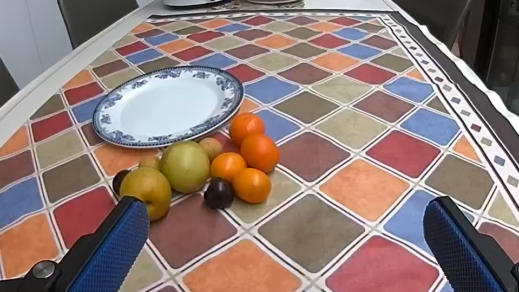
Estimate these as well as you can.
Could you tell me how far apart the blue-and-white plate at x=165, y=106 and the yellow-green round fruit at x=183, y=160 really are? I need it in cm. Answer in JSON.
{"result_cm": 18.9}
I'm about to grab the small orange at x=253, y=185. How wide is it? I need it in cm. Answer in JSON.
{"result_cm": 3.4}
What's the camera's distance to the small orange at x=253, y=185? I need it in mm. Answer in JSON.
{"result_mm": 292}
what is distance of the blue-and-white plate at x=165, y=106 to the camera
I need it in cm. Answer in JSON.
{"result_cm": 45.7}
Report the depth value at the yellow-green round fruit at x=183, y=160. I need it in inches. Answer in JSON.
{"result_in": 11.5}
